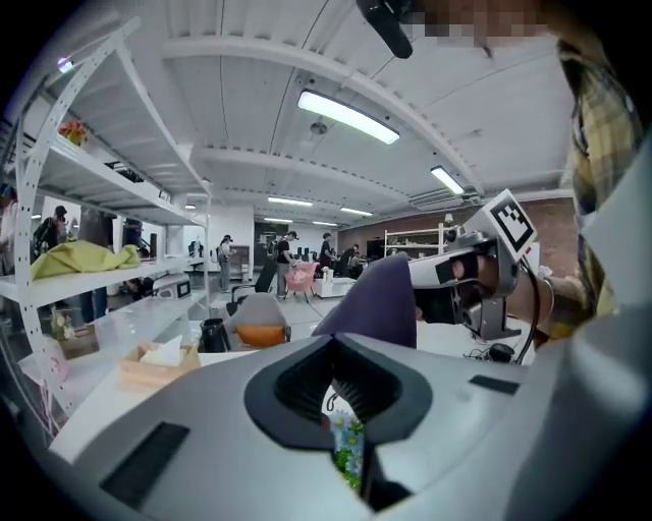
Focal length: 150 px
<question>I want the one farther from the camera, the point at (454,161) or the point at (372,161). Reply in plain English.</question>
<answer>The point at (372,161) is more distant.</answer>
<question>how far between the point at (454,161) and the point at (257,324)
Report lengths in m. Reply in plain English.</question>
<answer>Close to 3.41 metres.</answer>
<question>Which is closest to the camera between the point at (337,287) and the point at (270,153)? Reply in plain English.</question>
<answer>I'd say the point at (270,153).</answer>
<question>what is distance of the point at (323,286) to the camera
Report lengths in m. Reply in plain English.</question>
<answer>It's roughly 3.67 metres from the lens.</answer>
<question>Which one is closer up, the point at (257,324) or the point at (346,134)? Reply in plain English.</question>
<answer>Looks like the point at (257,324).</answer>
